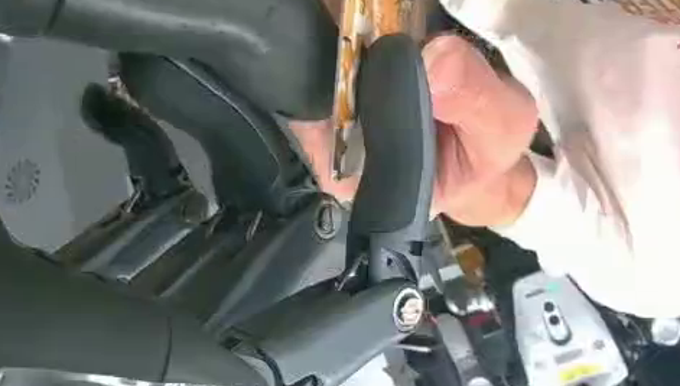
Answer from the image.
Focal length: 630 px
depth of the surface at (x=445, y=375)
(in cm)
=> Its depth is about 591.5 cm.
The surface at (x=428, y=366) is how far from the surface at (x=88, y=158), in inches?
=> About 198.8 in apart.
